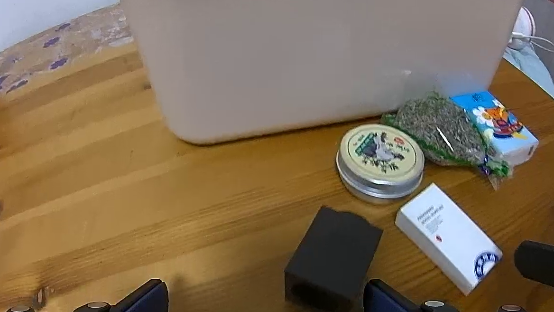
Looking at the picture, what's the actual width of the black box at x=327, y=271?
About 3.2 centimetres
